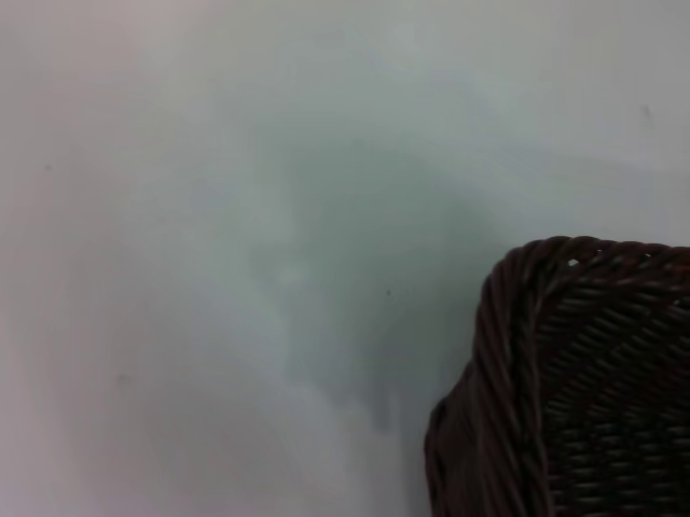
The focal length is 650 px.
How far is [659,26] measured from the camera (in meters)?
0.46

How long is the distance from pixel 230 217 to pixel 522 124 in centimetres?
18.7

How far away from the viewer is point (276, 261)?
0.31m

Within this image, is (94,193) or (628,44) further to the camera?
(628,44)

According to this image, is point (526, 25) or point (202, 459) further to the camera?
point (526, 25)

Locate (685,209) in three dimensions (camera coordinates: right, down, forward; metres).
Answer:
(0.208, -0.031, 0.398)

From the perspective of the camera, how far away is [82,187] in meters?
0.31

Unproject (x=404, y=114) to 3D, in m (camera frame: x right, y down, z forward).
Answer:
(0.038, -0.083, 0.371)

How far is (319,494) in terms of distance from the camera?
280mm

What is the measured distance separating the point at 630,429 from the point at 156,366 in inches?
8.79

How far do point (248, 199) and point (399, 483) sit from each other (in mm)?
150

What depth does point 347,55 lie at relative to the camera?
37.9 cm

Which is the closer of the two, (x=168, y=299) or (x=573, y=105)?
(x=168, y=299)

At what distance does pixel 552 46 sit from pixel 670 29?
0.328ft

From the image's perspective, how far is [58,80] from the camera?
0.33 meters

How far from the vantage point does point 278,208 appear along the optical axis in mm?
325

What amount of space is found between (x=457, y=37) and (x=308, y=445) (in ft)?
0.87

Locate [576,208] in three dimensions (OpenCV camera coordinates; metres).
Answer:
(0.135, -0.030, 0.374)

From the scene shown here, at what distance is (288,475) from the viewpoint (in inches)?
10.99

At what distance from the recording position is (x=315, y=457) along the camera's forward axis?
0.28m

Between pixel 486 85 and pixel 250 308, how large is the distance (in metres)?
0.21
